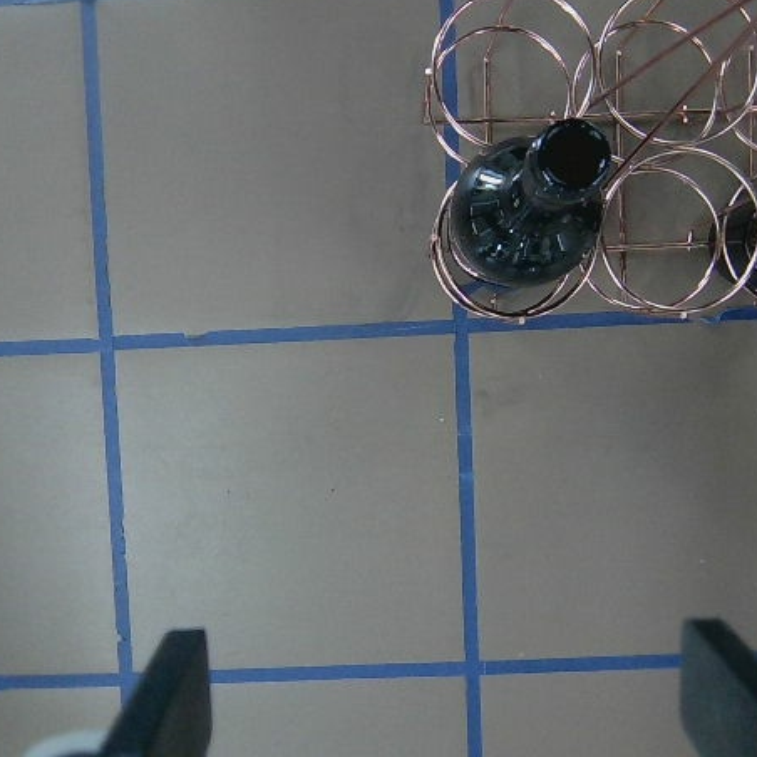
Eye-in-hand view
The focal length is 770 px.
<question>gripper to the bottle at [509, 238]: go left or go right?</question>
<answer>right</answer>
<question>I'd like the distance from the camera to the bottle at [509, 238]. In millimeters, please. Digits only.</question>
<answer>348</answer>
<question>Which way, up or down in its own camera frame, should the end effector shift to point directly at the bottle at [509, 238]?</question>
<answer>up</answer>
